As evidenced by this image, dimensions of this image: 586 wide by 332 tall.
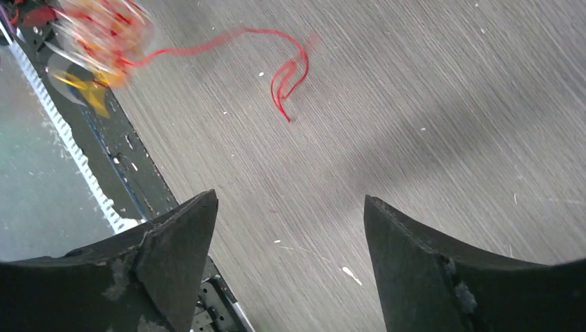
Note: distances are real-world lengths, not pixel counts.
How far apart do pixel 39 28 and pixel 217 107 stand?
0.318 m

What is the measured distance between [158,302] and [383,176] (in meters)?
0.241

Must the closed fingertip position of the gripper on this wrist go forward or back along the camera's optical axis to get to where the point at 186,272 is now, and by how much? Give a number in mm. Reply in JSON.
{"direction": "back", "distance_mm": 37}

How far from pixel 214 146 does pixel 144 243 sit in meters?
0.282

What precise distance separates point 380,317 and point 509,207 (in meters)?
0.165

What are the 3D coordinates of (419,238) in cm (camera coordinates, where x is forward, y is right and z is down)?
(8.9, 3.7, 2.2)

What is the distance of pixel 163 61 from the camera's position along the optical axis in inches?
14.43

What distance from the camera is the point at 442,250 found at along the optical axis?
79 millimetres

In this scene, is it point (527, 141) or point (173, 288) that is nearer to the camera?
point (173, 288)

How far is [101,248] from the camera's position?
79mm

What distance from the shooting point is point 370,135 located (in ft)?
0.952

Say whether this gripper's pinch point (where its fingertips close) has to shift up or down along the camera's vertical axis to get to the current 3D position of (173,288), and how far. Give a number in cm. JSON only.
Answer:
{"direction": "down", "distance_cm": 2.4}

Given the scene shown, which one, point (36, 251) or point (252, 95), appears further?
point (36, 251)

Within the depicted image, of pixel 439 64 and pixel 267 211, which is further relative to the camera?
pixel 267 211

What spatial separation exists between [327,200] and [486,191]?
0.475 feet

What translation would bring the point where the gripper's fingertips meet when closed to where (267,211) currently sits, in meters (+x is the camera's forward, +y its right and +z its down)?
(0.193, -0.028, 0.035)

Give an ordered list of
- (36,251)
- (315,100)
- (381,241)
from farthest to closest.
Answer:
(36,251), (315,100), (381,241)

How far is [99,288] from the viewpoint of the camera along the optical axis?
0.202 ft

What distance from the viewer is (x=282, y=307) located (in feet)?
1.156

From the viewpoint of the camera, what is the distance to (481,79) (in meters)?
0.251

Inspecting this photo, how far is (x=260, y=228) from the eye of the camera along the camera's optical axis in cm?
34.8

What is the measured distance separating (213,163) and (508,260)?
1.061ft

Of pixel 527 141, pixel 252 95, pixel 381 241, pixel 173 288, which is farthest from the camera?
pixel 252 95

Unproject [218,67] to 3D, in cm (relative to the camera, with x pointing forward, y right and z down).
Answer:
(34.0, -8.7, -11.3)

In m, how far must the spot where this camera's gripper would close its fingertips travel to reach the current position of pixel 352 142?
0.165

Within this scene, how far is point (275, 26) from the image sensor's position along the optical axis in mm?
310

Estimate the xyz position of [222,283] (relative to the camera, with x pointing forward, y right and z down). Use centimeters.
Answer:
(38.0, -9.3, 14.9)
